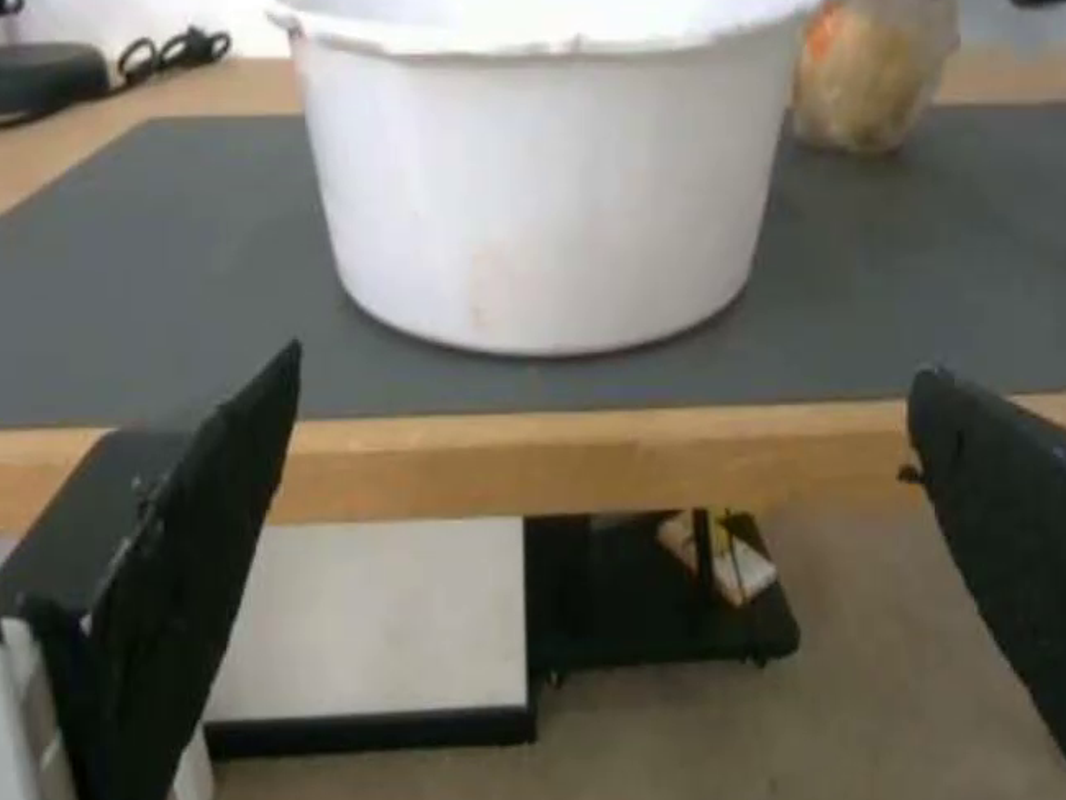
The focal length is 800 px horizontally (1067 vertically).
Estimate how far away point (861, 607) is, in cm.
143.2
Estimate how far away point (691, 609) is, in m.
1.331
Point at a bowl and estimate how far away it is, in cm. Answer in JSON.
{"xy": [542, 148], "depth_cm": 27.1}
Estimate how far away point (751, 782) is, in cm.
116.0
